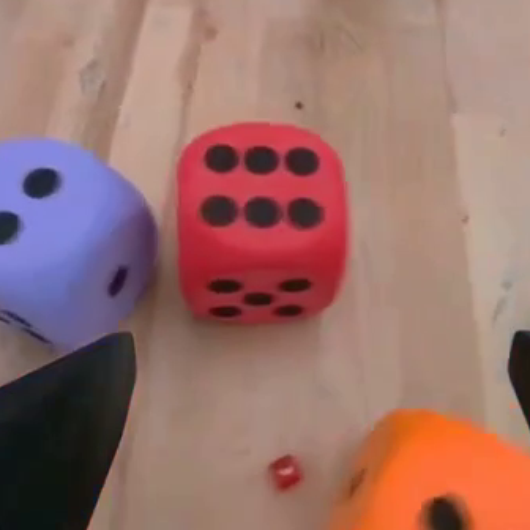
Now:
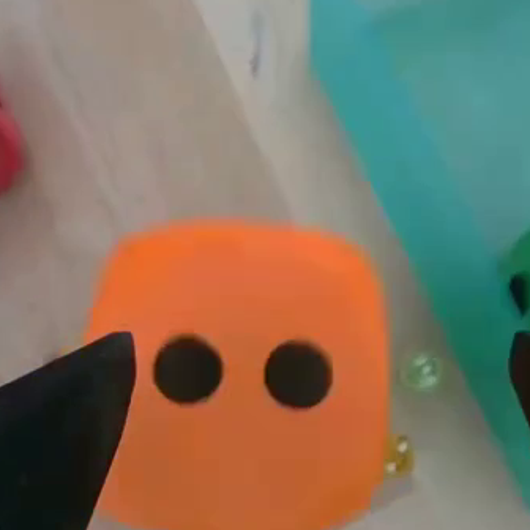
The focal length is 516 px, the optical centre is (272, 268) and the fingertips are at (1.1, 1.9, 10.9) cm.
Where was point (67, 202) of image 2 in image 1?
[330, 346]
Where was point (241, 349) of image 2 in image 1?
[486, 522]
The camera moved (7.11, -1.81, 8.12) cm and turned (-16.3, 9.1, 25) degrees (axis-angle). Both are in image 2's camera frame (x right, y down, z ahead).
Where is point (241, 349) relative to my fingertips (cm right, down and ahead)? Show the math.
Match in image 1: (486, 522)
Lens distortion: small
Without the rotation = (486, 522) rotated by (16.3, -9.1, -25) degrees = (432, 272)
Shift in x = 432 - 241 = 191 px
Pixels from centre = 432 - 272 = 160 px
Depth = (focal length * move right - pixels from centre * move ahead) / shift = (516 * 7.11 - 160 * 8.12) / 191 = (3668.76 - 1299.2) / 191 = 2369.56 / 191 = 12.4 cm
Right of the camera = (x - centre x) * depth / focal length = (241 - 272) * 12.4 / 516 = -0.7 cm
Down from the camera = (y - centre y) * depth / focal length = (349 - 268) * 12.4 / 516 = 1.9 cm
From the fingertips = (right, down, depth) - fingertips = (-0.7, 1.9, 12.4) - (1.1, 1.9, 10.9) = (-1.8, 0.0, 1.5) cm
Between the fingers? maybe
